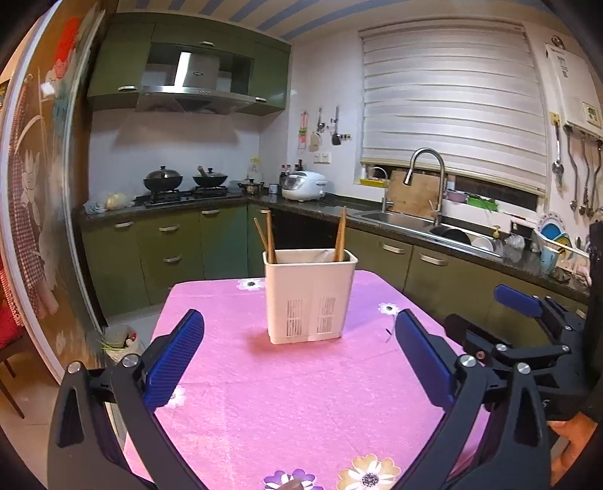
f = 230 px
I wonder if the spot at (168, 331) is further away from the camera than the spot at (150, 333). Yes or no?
no
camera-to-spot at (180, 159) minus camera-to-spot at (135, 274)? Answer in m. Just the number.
0.47
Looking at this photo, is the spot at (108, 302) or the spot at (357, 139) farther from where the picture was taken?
spot at (357, 139)
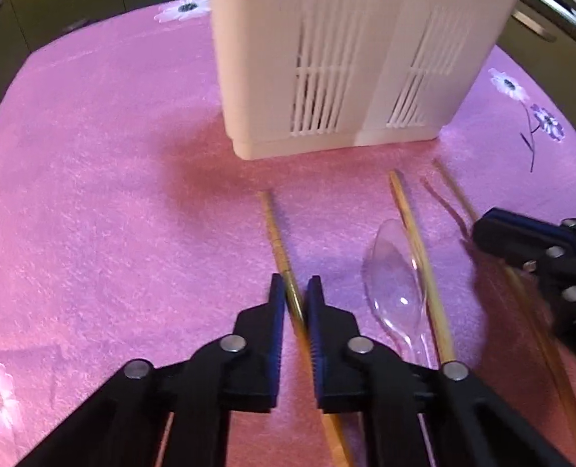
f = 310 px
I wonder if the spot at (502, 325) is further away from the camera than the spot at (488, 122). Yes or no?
no
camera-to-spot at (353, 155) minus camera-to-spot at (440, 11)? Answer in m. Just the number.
0.08
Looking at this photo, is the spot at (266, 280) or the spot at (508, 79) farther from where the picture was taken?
spot at (508, 79)
